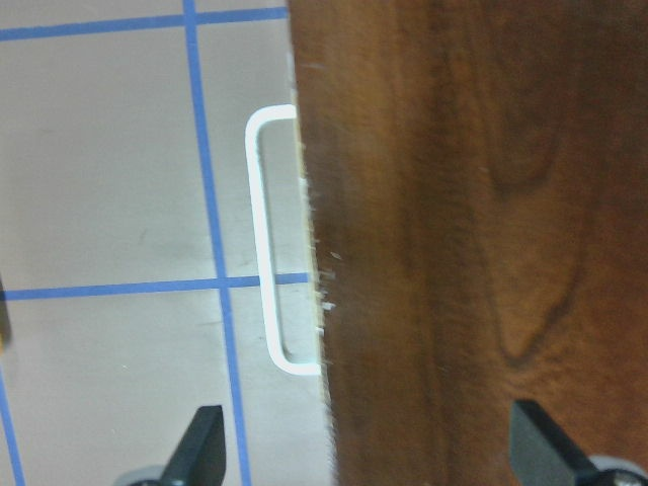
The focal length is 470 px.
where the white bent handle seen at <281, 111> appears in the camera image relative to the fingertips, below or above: Above.
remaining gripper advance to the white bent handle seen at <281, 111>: 0.285 metres.
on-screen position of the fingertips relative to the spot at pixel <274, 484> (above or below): Above.
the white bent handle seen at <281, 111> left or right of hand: Left.
